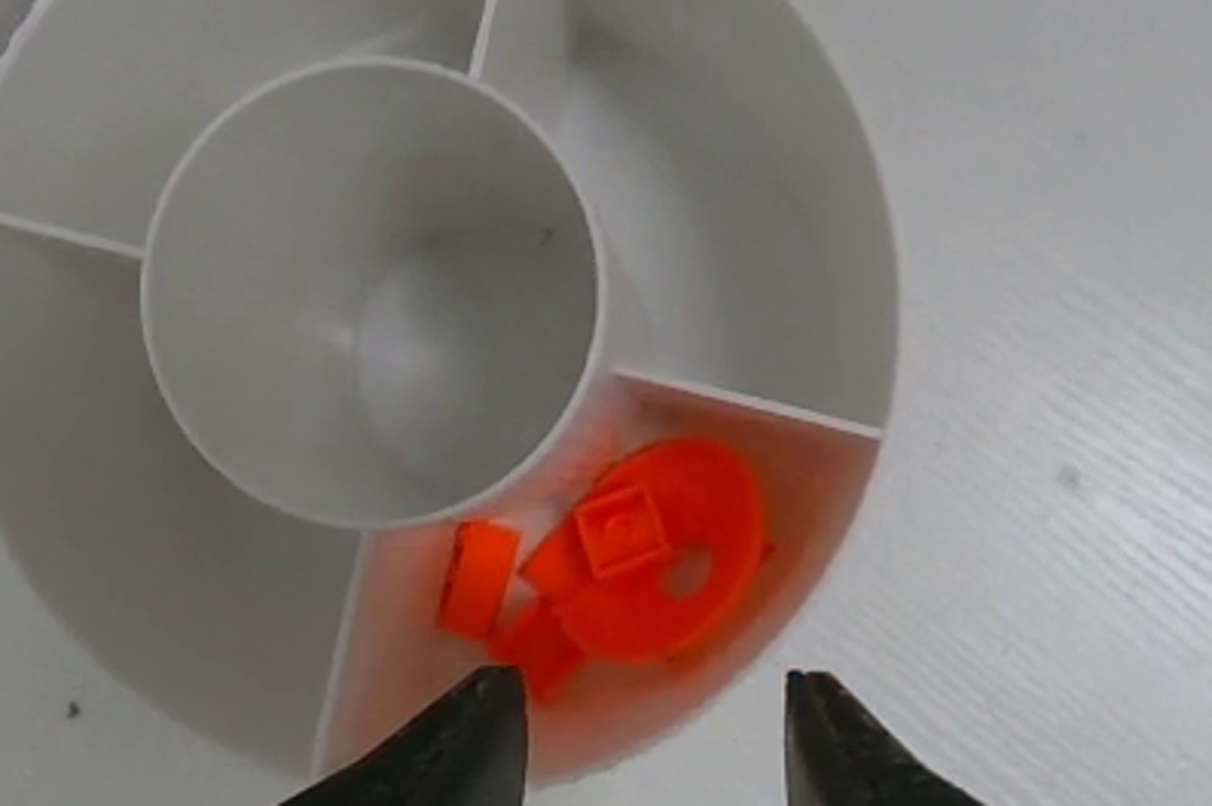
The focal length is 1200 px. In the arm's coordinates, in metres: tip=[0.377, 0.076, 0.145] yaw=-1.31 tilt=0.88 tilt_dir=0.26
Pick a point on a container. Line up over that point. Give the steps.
Container: pixel (844, 209)
Going straight down, the gripper lands at: (660, 643)
Offset right in the image ≈ 0.030 m
Offset up in the image ≈ 0.071 m
Image right, in the arm's axes = (cos(yaw), sin(yaw)) = (cos(-1.31), sin(-1.31)) = (0.258, -0.966)
Image up, in the arm's axes = (-sin(yaw), cos(yaw)) = (0.966, 0.258)
Move = offset right · image right + offset up · image up = 0.030 · (0.258, -0.966) + 0.071 · (0.966, 0.258) = (0.076, -0.011) m
Target = tip + move = (0.377, 0.076) + (0.076, -0.011) = (0.453, 0.065) m
Length of the move = √(0.076² + (-0.011)²) = 0.077 m
Lined up to begin with (within 0.02 m)? 0.077 ≥ 0.02, so no
